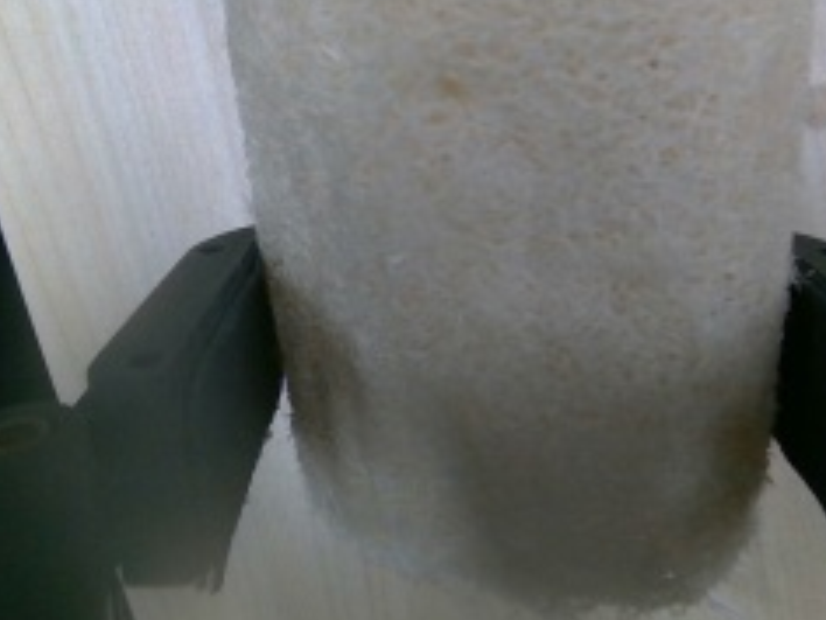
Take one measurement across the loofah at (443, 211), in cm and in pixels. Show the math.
Physical span ≈ 5.4 cm
Opposite edges: (253, 211), (796, 211)
Apparent span = 796 - 253 = 543 px
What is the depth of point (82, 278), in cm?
15.0
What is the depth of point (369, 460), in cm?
8.1
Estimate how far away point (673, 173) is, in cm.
6.5
